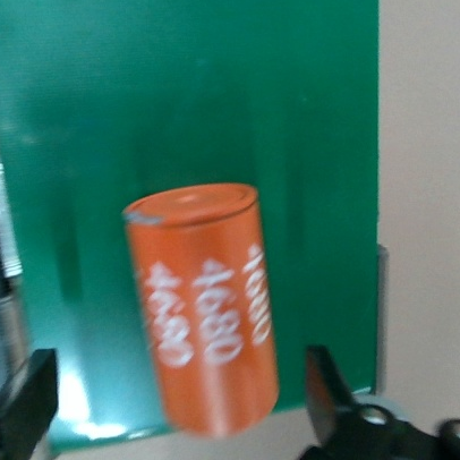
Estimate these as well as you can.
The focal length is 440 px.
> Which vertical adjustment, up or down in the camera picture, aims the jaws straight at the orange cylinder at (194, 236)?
Up.
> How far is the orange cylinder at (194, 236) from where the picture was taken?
About 136 mm.
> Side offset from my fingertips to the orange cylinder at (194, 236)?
Right: 5 mm.
